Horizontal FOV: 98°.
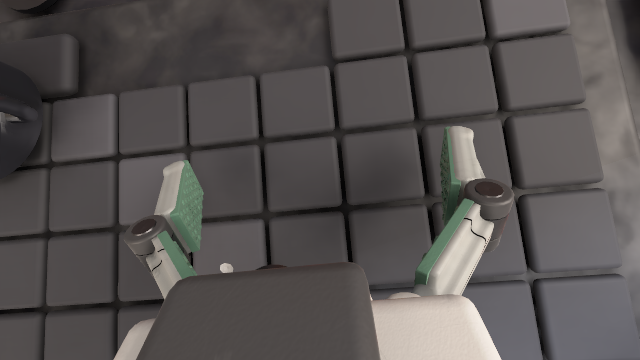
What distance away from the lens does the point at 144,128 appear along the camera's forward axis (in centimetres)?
20.0

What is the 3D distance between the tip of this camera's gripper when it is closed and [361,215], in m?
0.049

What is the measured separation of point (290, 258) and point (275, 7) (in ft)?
0.605

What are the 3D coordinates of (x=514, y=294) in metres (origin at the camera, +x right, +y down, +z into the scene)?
(0.115, 0.068, 0.165)

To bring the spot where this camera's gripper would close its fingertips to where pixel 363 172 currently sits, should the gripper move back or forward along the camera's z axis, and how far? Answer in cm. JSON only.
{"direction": "forward", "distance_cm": 2.4}

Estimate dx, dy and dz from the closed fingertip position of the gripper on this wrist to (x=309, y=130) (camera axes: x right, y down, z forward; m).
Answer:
(-0.004, -0.023, 0.031)

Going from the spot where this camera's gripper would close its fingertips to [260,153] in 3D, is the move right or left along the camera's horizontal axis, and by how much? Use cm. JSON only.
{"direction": "left", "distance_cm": 3.9}

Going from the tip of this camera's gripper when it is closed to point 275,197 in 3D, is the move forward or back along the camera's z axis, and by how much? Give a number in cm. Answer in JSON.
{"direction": "forward", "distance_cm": 2.7}

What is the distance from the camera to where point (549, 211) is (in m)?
0.169

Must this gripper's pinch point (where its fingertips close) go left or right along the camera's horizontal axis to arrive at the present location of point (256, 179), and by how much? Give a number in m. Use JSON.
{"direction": "left", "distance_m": 0.040}

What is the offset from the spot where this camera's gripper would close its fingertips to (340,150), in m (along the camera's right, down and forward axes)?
(0.017, -0.010, 0.035)

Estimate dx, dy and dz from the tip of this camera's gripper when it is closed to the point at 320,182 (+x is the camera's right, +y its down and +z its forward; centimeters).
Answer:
(0.3, 1.2, 2.6)

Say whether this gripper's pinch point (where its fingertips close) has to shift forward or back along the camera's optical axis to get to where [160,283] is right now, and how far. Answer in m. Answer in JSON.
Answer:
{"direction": "back", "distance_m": 0.061}

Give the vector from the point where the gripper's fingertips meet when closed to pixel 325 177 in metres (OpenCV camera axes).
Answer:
(0.006, 0.009, 0.026)

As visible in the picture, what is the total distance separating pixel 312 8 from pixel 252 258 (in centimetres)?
18.5

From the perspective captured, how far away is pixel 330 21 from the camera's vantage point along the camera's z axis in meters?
0.198

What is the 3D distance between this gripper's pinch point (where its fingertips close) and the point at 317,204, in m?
0.036

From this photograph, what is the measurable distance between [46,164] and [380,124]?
25.2 centimetres

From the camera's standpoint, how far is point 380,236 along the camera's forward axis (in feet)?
0.578

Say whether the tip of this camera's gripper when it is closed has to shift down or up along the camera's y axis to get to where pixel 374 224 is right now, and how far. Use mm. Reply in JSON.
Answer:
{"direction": "down", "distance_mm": 39}
